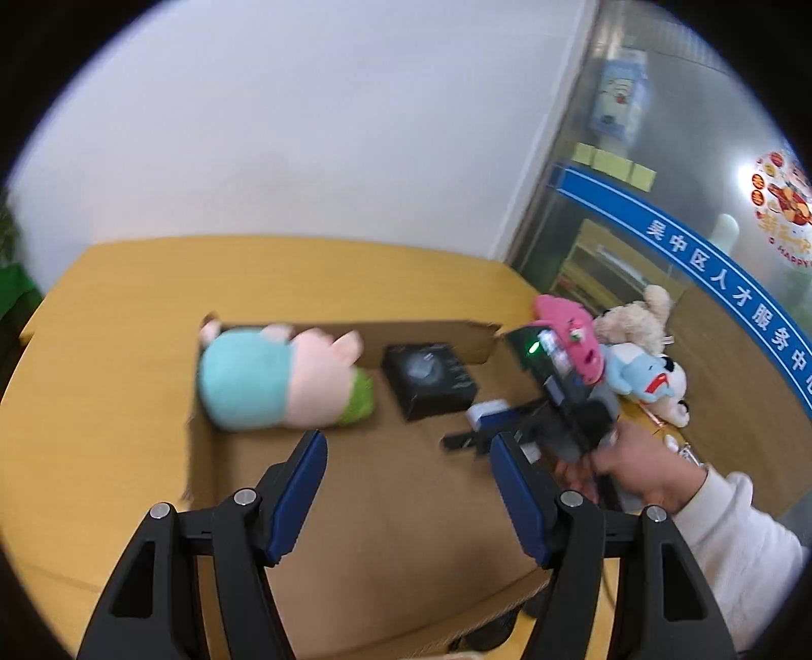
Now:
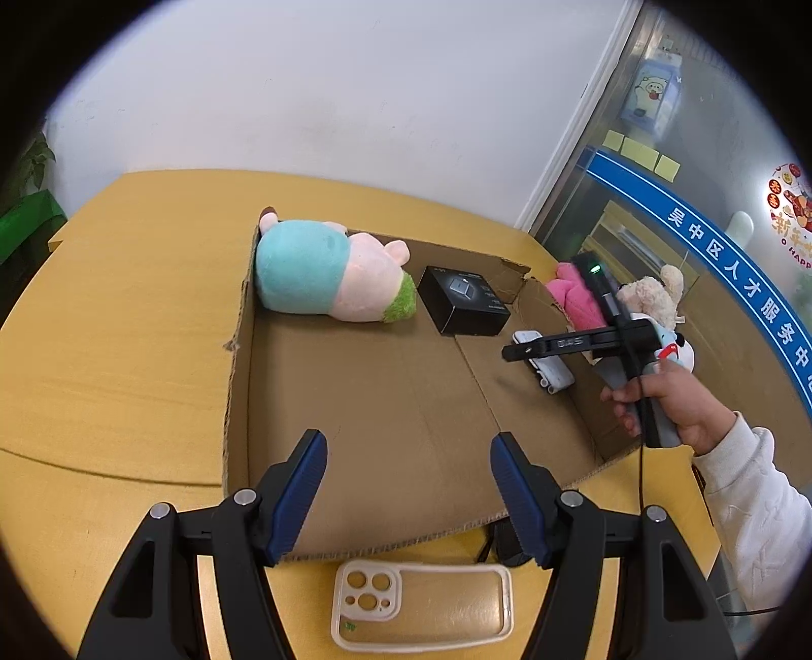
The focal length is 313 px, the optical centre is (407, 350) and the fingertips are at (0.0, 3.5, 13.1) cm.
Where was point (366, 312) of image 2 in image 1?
[320, 420]
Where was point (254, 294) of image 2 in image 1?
[205, 421]
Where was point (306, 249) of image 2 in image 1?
[246, 371]
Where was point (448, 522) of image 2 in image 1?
[417, 620]
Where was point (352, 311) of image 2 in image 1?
[306, 422]
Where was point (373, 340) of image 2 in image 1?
[334, 443]
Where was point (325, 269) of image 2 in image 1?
[268, 388]
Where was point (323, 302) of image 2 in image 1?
[274, 418]
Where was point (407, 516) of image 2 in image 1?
[375, 621]
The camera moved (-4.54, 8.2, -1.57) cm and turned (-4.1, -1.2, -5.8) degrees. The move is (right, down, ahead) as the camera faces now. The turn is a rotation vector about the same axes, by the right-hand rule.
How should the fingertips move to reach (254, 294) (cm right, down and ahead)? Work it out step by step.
Match in image 1: (205, 421)
Lens distortion: too large to triangulate
Estimated depth ≈ 28.5 cm
Right of the camera ≈ -15.5 cm
Down from the camera ≈ -5.6 cm
Offset = (right, down, depth) - fingertips = (-15.5, -5.6, 28.5) - (0.0, 3.5, 13.1) = (-15.5, -9.1, 15.4) cm
Would the fingertips close on that exact spot? no
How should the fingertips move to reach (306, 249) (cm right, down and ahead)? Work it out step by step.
Match in image 1: (246, 371)
Lens distortion: too large to triangulate
Estimated depth ≈ 27.6 cm
Right of the camera ≈ -9.6 cm
Down from the camera ≈ -9.6 cm
Offset = (right, down, depth) - fingertips = (-9.6, -9.6, 27.6) - (0.0, 3.5, 13.1) = (-9.6, -13.1, 14.5) cm
Would the fingertips close on that exact spot? no
